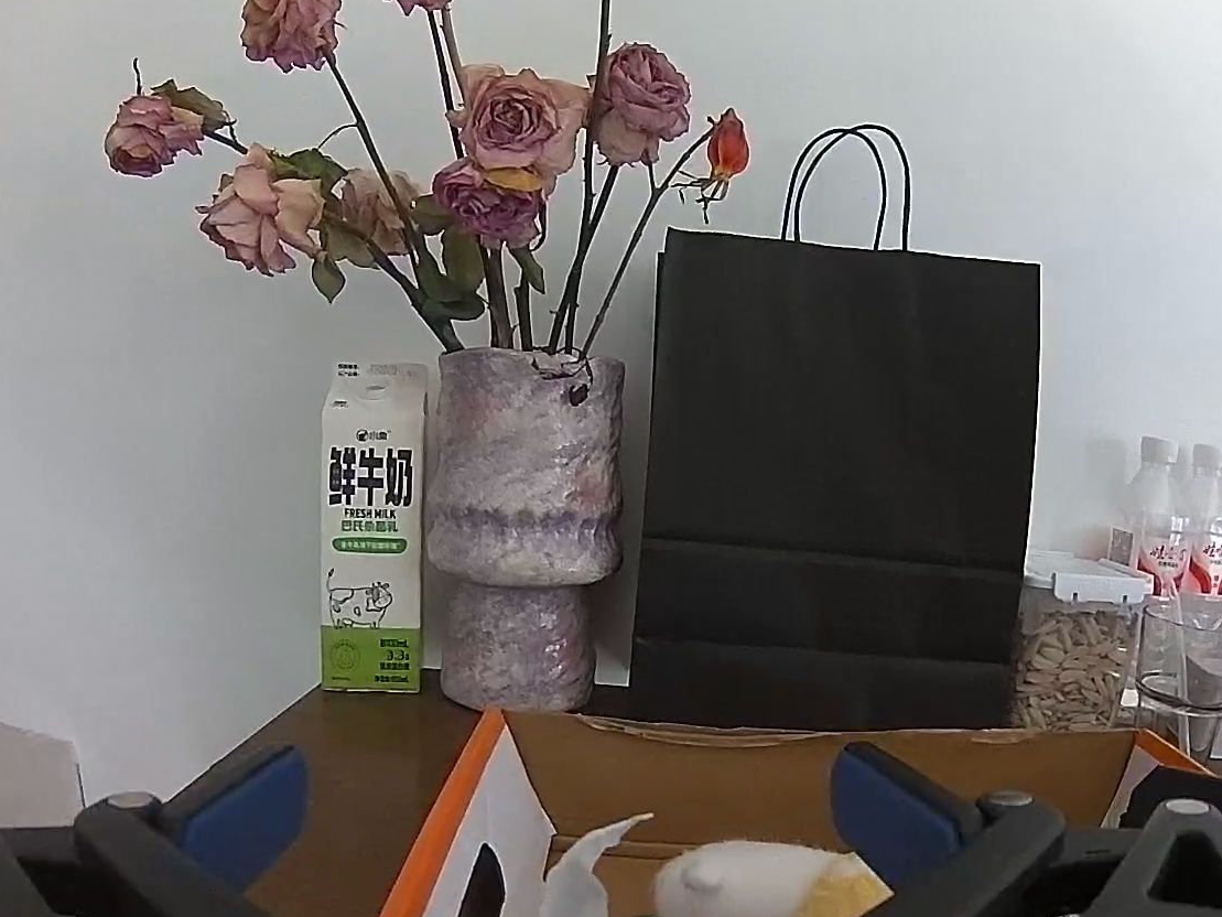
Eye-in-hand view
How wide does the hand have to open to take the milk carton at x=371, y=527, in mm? 72 millimeters or so.
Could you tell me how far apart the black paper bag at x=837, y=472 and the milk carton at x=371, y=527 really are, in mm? Approximately 317 millimeters.
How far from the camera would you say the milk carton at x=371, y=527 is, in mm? The depth is 566 millimeters.
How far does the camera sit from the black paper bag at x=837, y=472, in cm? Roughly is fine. The depth is 51 centimeters.
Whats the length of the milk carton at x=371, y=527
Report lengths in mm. Probably 237 millimeters.
